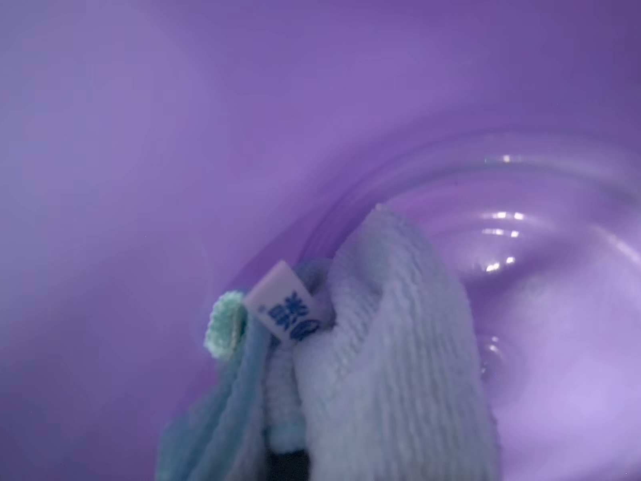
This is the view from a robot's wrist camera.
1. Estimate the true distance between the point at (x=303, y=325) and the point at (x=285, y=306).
0.7 cm
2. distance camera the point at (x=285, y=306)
7.7 cm
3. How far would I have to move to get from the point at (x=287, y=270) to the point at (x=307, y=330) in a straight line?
1.7 cm
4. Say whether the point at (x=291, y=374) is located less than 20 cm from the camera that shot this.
yes
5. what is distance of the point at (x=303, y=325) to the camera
7.9 cm
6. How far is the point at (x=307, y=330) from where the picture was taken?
7.9 cm
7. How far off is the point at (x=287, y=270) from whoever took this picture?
7.7 cm
